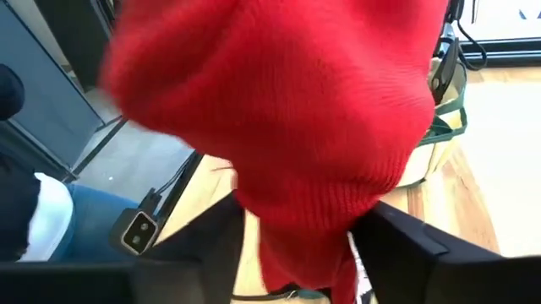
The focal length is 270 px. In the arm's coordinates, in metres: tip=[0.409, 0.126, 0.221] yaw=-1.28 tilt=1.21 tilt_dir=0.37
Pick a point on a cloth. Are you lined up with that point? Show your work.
Cloth: at (287, 110)
Going straight down, the gripper lands: below the picture
Error right in the picture ≈ 0.003 m
Error up in the picture ≈ -0.015 m (measured in the arm's xy plane; from this camera angle, the point appears above the landing spot)
Picture right, in the arm's axes = (cos(yaw), sin(yaw)) = (cos(-1.28), sin(-1.28)) = (0.287, -0.958)
Picture up, in the arm's axes = (-sin(yaw), cos(yaw)) = (0.958, 0.287)
Move = error right × picture right + error up × picture up = 0.003 × (0.287, -0.958) + (-0.015) × (0.958, 0.287) = (-0.014, -0.007) m
New position = tip + move = (0.409, 0.126) + (-0.014, -0.007) = (0.395, 0.119) m
Length of the move = √((-0.014)² + (-0.007)²) = 0.016 m
Lined up (within 0.02 m)? 0.016 < 0.02, so yes
